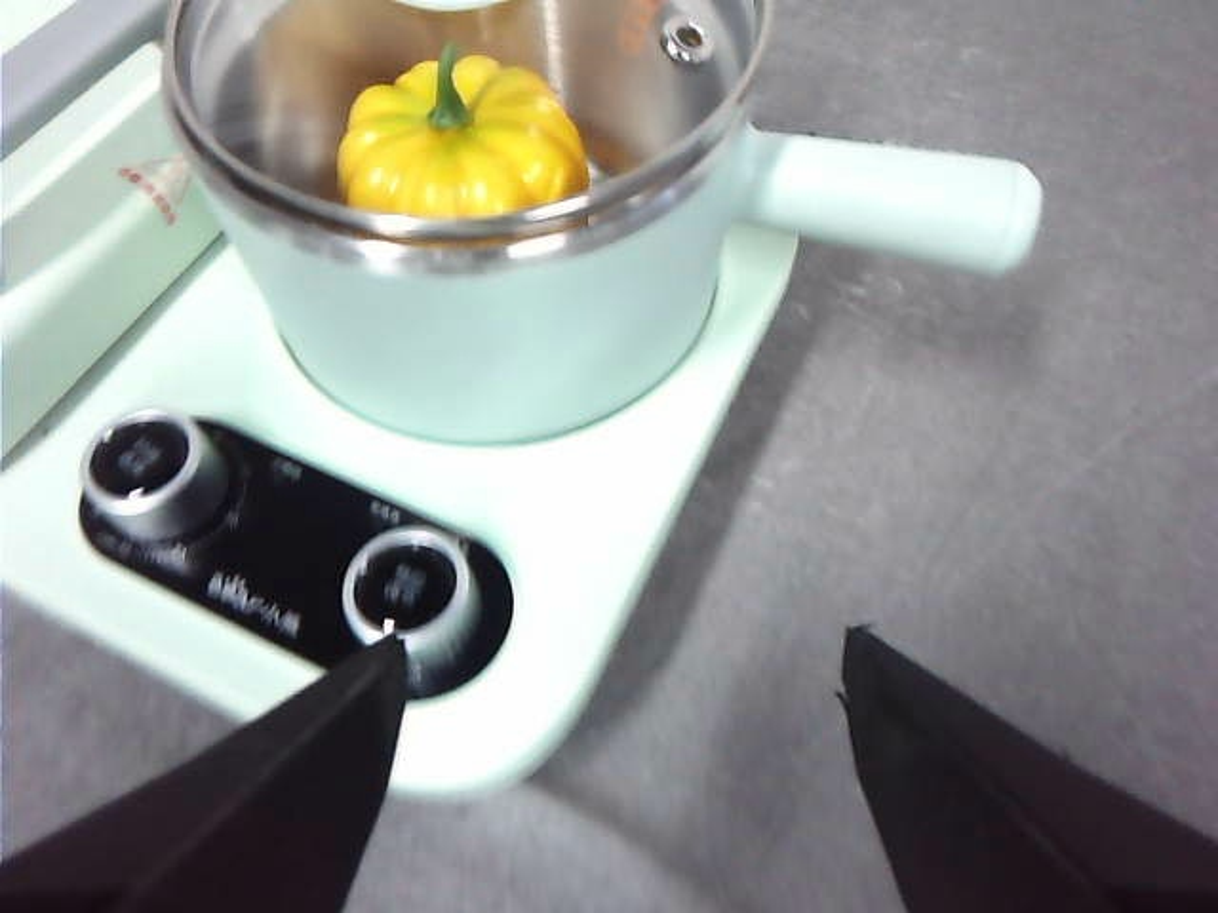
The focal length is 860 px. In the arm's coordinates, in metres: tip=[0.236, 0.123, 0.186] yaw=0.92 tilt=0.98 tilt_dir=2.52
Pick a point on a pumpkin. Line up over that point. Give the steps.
Pumpkin: pixel (461, 139)
Where the gripper would land: (648, 865)
Offset right in the picture ≈ -0.053 m
Offset up in the picture ≈ 0.182 m
Picture right, in the arm's axes = (cos(yaw), sin(yaw)) = (cos(0.92), sin(0.92)) = (0.606, 0.796)
Picture up, in the arm's axes = (-sin(yaw), cos(yaw)) = (-0.796, 0.606)
Move = offset right · picture right + offset up · picture up = -0.053 · (0.606, 0.796) + 0.182 · (-0.796, 0.606) = (-0.177, 0.068) m
New position = tip + move = (0.236, 0.123) + (-0.177, 0.068) = (0.059, 0.191) m
Distance to move = √((-0.177)² + 0.068²) = 0.190 m
Lined up before the move (within 0.02 m)? 0.190 ≥ 0.02, so no
